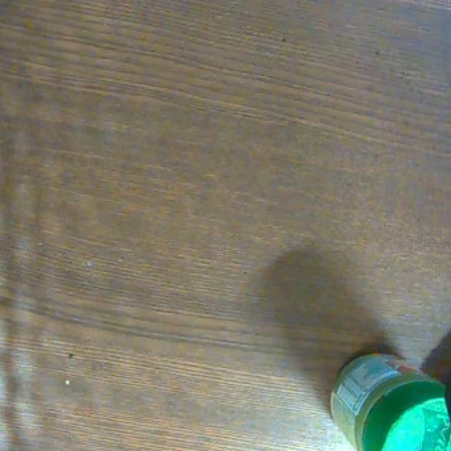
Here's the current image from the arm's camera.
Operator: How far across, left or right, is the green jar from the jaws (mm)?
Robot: Looks like 100 millimetres right.
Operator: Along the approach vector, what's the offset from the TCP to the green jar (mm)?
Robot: It's 101 millimetres.
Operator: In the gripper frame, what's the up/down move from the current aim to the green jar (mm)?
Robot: Move 114 millimetres down.
